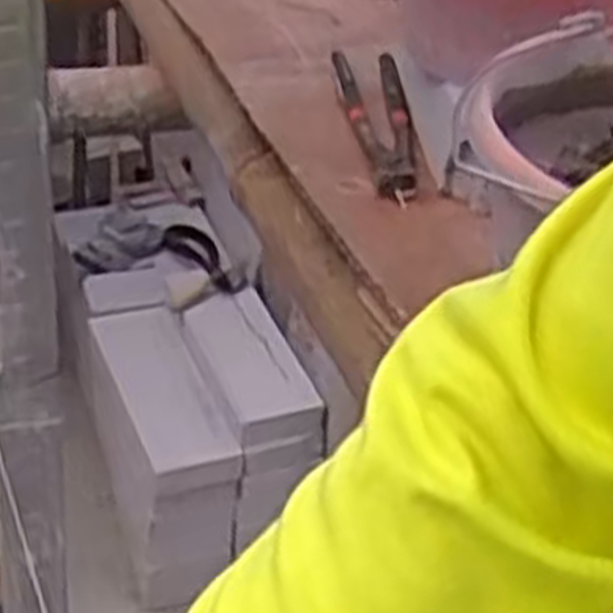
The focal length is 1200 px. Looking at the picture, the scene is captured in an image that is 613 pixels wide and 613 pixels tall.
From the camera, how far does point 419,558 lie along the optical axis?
0.283 meters

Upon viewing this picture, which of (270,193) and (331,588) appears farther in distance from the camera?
(270,193)

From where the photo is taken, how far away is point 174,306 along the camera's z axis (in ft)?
9.654

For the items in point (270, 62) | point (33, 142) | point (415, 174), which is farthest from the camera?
point (270, 62)

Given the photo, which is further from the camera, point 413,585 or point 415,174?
point 415,174

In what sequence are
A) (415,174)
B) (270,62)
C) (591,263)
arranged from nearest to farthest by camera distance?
(591,263), (415,174), (270,62)

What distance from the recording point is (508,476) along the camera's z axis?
280mm

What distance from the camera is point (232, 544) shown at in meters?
2.754

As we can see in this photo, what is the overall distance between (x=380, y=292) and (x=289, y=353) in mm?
2066

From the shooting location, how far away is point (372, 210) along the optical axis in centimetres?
81.0

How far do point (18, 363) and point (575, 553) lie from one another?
379 mm

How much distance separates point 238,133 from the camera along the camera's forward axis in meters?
0.926

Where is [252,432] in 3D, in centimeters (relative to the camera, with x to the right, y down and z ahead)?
(-11.6, 27.4, 262.1)

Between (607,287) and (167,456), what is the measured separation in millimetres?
2358

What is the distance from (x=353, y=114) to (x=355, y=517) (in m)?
0.625

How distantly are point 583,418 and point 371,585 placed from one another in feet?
0.211

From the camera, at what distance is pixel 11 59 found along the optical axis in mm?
510

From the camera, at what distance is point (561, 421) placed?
0.274 m

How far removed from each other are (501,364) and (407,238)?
1.639 feet

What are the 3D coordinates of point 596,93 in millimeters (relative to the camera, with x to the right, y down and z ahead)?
(168, -123, 683)

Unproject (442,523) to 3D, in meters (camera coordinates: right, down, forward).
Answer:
(0.032, 0.051, 0.282)

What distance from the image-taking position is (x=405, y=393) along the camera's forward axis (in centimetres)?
29.7
